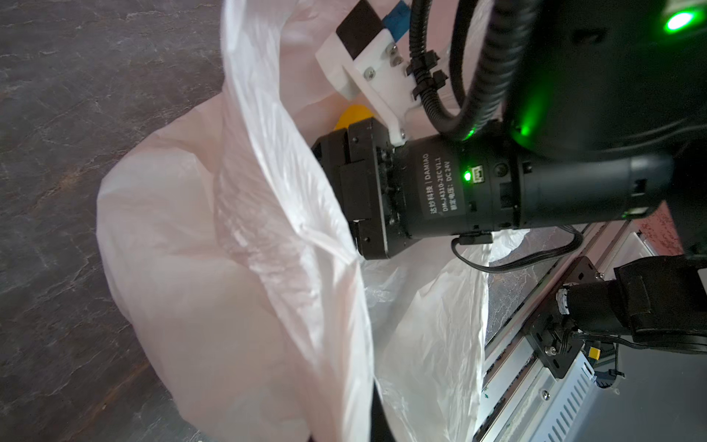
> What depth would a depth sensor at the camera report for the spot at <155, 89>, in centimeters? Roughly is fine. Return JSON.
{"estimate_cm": 28}
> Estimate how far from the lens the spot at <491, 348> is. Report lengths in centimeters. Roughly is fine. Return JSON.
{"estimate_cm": 31}
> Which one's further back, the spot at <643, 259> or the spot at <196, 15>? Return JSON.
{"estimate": "spot at <196, 15>"}
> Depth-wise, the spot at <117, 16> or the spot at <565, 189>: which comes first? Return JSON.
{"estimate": "spot at <565, 189>"}
